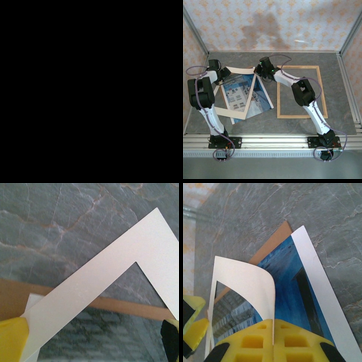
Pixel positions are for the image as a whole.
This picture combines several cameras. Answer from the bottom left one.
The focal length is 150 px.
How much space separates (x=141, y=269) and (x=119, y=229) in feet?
0.129

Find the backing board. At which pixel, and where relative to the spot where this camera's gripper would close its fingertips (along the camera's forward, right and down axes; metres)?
[7, 296], offset (0.001, -0.055, -0.019)

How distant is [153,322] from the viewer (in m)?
0.126

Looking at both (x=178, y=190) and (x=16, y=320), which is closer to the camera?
(x=16, y=320)

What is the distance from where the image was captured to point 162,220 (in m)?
0.132

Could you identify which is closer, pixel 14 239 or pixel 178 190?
pixel 14 239

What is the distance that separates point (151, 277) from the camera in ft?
0.417

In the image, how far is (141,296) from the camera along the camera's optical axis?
0.408 ft

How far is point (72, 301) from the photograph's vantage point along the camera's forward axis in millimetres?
106

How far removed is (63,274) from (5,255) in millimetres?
40

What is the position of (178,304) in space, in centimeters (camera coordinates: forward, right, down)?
(13.5, 8.3, 2.9)

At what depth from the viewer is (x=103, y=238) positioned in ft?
0.380

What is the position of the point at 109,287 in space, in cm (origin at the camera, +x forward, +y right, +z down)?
(11.6, 1.6, 1.2)

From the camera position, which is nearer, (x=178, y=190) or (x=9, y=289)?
(x=9, y=289)

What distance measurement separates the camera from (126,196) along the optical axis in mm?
123

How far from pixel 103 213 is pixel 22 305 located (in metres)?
0.091

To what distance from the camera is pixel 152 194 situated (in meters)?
0.130

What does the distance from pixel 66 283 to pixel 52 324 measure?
3.0 cm
